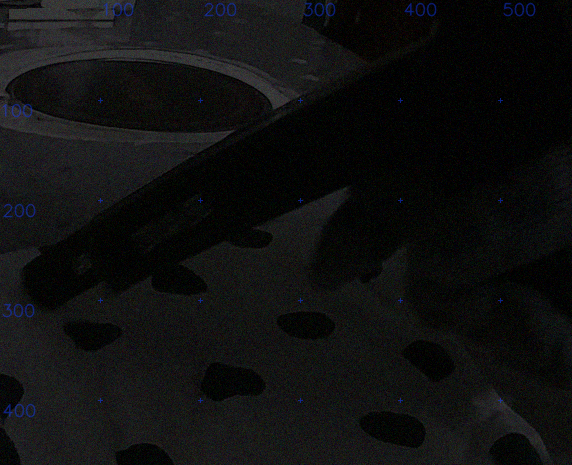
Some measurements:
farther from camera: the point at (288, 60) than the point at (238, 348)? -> Yes.
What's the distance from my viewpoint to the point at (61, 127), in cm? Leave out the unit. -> 45.8
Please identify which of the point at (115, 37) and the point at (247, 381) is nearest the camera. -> point at (247, 381)
